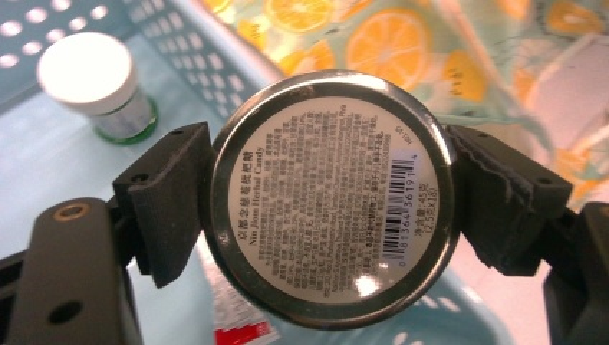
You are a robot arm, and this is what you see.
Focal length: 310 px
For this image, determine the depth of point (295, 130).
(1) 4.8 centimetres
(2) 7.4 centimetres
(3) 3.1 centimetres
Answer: 2
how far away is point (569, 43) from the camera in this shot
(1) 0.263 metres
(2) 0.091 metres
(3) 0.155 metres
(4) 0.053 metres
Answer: 1
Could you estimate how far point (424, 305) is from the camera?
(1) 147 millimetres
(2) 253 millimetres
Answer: 1
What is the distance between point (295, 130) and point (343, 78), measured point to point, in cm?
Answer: 1.7 centimetres
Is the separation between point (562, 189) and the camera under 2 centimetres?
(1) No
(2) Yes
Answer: 1
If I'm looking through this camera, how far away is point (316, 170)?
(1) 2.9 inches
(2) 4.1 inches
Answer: 1
